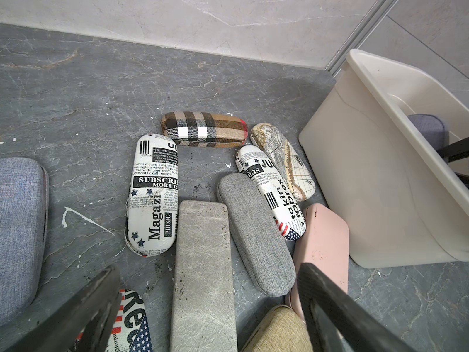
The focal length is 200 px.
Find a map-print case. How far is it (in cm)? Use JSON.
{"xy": [282, 161], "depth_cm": 34.7}
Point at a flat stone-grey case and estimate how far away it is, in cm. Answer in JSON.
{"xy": [203, 244], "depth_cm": 23.6}
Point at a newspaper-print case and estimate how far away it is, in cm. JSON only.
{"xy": [270, 192], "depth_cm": 30.3}
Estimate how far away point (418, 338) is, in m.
0.29
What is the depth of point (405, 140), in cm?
24.0
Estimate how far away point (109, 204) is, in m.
0.26
